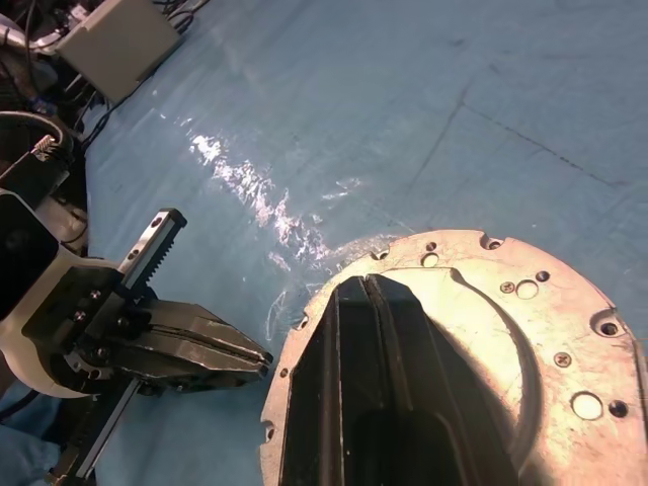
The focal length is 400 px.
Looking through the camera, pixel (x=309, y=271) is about 19.9 cm away.
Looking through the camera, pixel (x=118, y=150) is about 53.3 cm away.
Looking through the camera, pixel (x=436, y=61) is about 23.9 cm away.
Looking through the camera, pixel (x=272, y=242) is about 22.9 cm away.
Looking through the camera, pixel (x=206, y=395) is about 18.7 cm away.
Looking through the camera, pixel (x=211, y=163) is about 33.9 cm away.
